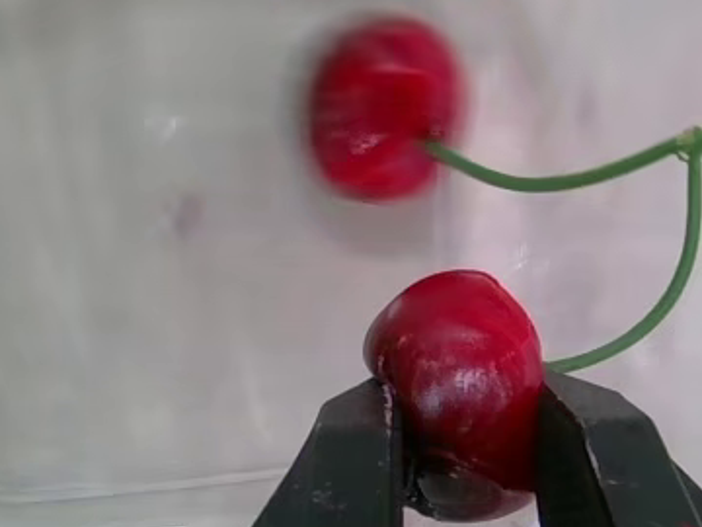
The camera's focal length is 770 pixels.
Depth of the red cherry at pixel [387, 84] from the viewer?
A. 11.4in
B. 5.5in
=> B
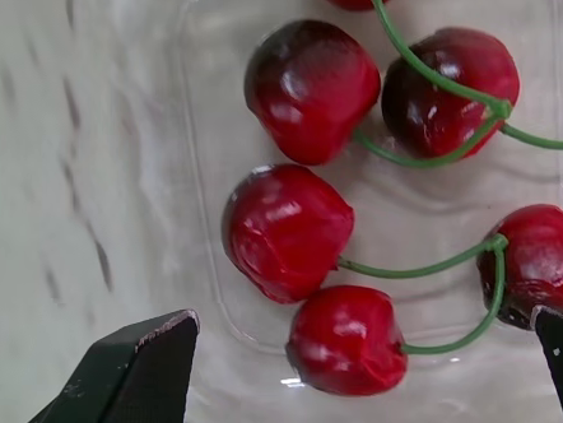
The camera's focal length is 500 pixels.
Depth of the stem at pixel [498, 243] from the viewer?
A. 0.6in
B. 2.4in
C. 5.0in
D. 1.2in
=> C
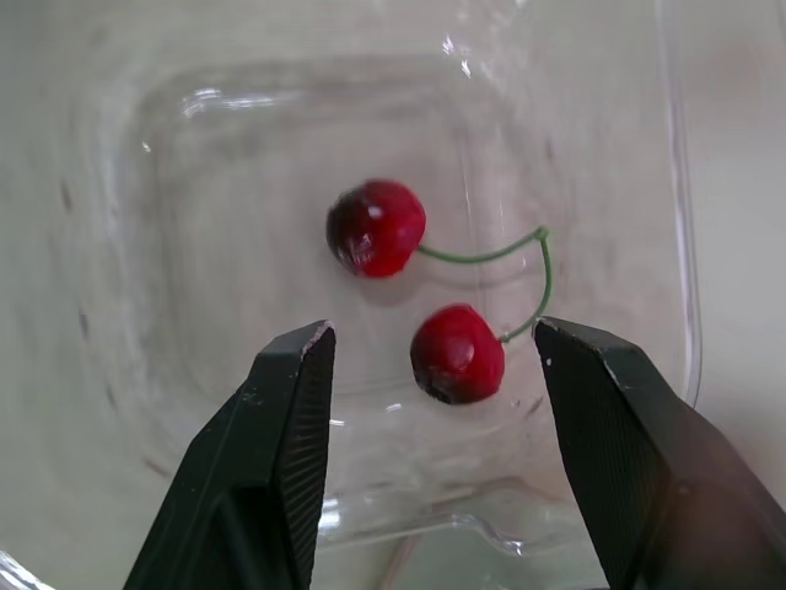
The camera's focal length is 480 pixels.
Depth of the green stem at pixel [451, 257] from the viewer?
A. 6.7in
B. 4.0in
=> A
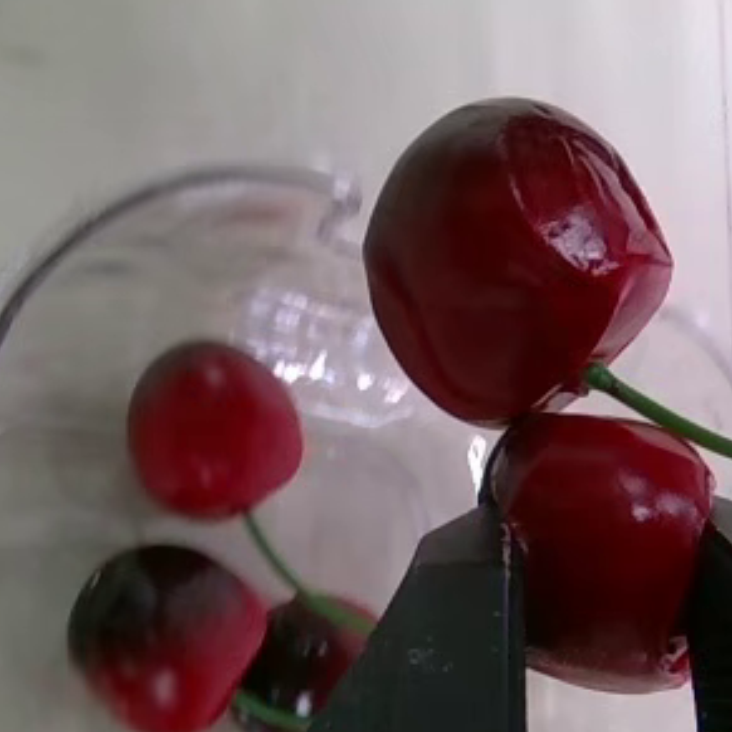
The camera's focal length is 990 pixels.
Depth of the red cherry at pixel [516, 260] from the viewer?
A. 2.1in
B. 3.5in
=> B
